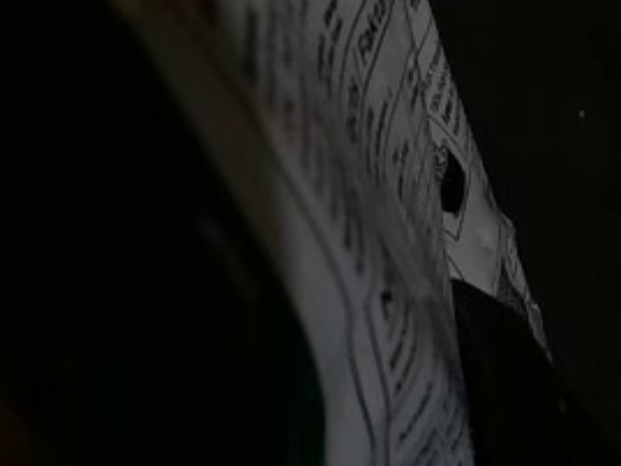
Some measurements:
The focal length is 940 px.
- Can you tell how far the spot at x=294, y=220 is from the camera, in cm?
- The depth is 6.4 cm.
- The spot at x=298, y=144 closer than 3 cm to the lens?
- No.
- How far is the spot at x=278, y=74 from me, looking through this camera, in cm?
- The camera is 6.3 cm from the spot at x=278, y=74.
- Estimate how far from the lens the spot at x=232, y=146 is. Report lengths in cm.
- That's 6.0 cm.
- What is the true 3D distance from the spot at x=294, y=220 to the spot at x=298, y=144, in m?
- Roughly 0.005 m.
